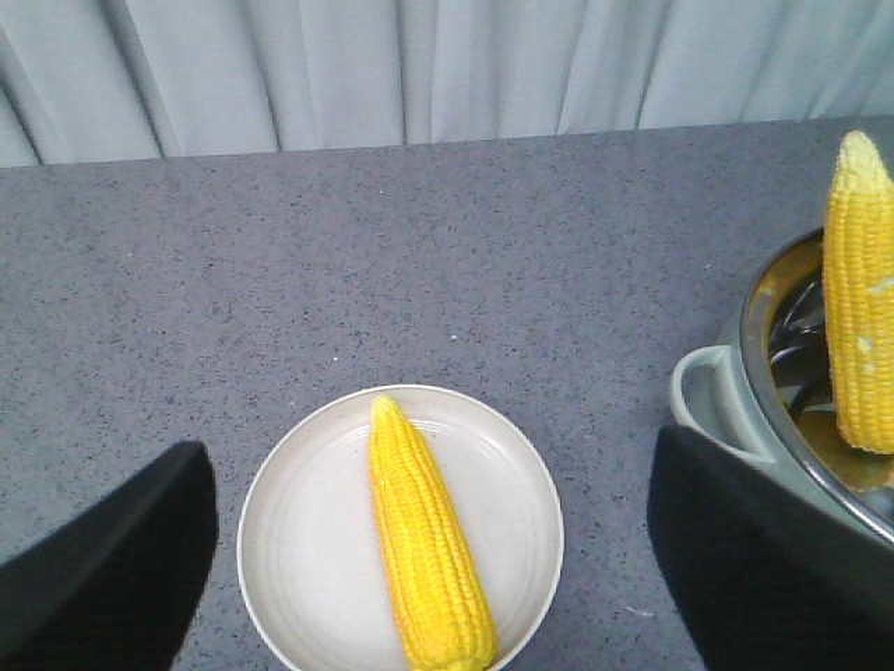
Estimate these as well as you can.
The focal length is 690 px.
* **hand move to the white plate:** 68 mm left, then 234 mm down, then 228 mm forward.
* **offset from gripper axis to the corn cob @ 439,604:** 7 mm right, then 204 mm down.
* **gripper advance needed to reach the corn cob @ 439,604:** 177 mm.
